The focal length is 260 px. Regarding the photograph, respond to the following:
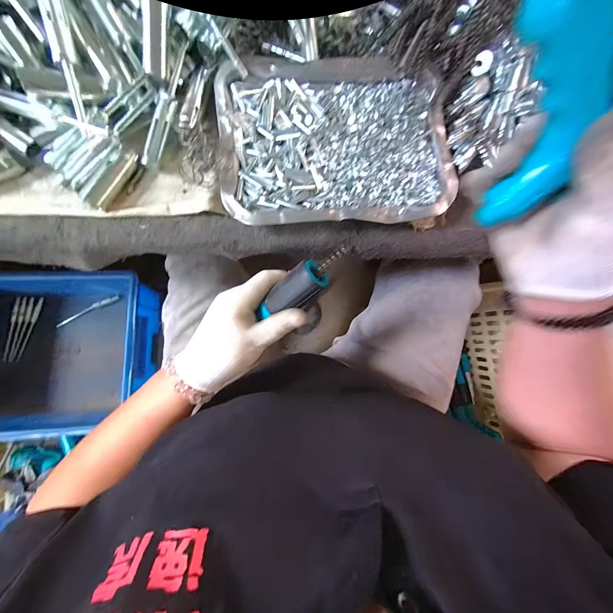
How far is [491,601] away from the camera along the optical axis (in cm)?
13.0

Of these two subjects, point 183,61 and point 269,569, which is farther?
point 183,61

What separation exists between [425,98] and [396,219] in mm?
154

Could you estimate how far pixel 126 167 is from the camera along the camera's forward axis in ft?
0.890

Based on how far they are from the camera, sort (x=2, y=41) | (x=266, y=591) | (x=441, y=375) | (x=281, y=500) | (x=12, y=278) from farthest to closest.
(x=12, y=278) > (x=441, y=375) > (x=2, y=41) > (x=281, y=500) > (x=266, y=591)

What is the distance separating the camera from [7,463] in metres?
0.468

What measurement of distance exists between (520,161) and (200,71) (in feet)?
1.089

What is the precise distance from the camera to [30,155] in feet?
0.860

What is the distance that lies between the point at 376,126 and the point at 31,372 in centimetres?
75.2

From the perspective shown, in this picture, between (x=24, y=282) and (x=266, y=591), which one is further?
(x=24, y=282)

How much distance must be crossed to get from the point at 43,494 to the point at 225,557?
0.773 ft

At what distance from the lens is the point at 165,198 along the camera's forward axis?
11.07 inches

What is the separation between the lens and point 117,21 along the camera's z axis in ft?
0.811

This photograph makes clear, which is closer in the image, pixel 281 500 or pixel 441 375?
pixel 281 500

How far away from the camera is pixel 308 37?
281 millimetres

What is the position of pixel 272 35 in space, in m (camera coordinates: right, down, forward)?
(-0.037, -0.294, 0.280)

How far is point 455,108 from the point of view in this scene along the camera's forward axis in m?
0.305

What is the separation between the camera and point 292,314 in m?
0.242

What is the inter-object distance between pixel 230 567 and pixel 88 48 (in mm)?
425

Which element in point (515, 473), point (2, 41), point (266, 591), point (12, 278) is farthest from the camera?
point (12, 278)

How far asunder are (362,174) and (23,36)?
346 mm

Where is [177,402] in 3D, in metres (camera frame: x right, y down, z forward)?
(-0.119, 0.088, 0.236)

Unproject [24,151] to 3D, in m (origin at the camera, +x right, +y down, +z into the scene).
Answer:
(-0.284, -0.156, 0.258)
